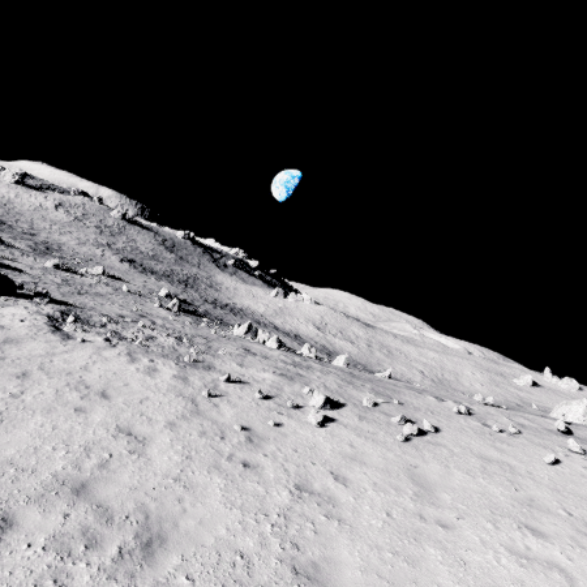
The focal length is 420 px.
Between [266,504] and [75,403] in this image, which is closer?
[266,504]

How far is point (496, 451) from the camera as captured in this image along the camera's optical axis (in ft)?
38.4

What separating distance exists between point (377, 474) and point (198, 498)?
13.8ft

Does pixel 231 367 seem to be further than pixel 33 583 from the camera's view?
Yes

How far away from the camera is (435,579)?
6.37 m

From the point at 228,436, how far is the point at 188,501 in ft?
9.00

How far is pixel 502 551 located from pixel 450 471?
291 centimetres

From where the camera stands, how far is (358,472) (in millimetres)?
9360

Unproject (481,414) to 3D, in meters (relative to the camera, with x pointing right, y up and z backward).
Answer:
(7.40, -4.79, -15.53)

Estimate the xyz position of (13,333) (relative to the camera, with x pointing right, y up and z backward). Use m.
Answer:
(-9.26, -1.43, -14.68)

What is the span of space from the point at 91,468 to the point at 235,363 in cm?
974

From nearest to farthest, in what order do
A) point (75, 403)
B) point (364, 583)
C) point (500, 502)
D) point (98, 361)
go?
point (364, 583) < point (500, 502) < point (75, 403) < point (98, 361)

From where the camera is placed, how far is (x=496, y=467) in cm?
1069

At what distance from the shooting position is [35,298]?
21311 millimetres

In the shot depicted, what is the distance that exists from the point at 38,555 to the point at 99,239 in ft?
276

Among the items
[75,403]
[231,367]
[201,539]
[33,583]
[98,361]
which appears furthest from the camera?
[231,367]

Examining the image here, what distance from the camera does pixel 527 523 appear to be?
823 cm

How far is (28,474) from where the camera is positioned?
23.8 ft

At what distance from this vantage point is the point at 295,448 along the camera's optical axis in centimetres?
1011

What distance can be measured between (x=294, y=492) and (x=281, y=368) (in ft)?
32.7

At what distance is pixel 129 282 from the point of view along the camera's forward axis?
51.1 metres

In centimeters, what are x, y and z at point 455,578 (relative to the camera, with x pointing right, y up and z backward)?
(270, -475, -647)

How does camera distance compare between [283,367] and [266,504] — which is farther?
[283,367]
